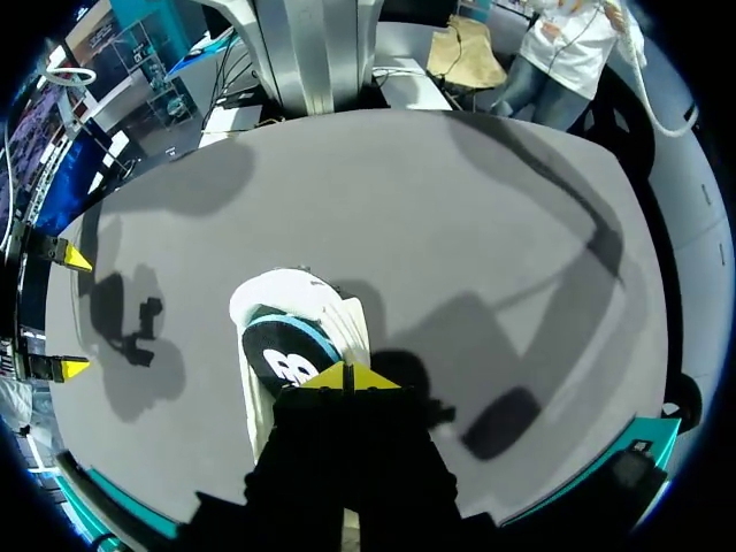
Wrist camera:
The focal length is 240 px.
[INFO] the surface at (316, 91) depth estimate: 48.8 centimetres
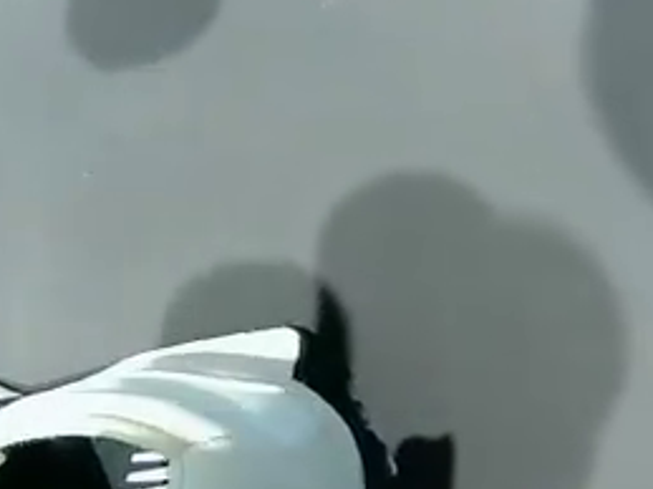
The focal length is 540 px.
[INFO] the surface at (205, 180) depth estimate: 20.3 centimetres
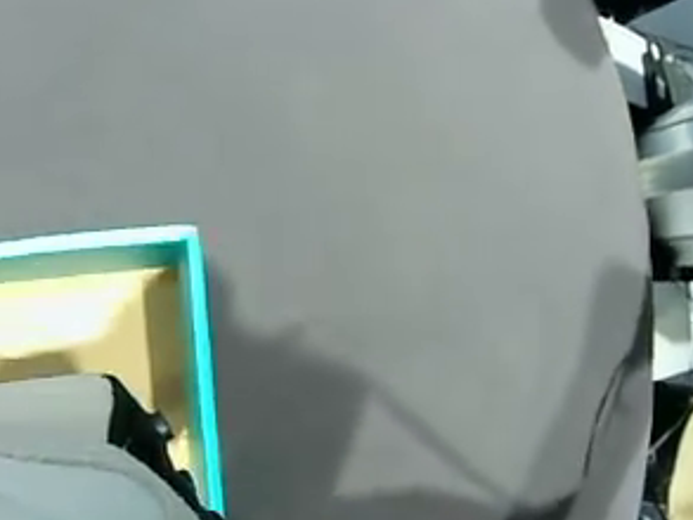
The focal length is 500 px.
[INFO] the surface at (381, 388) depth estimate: 44.7 centimetres
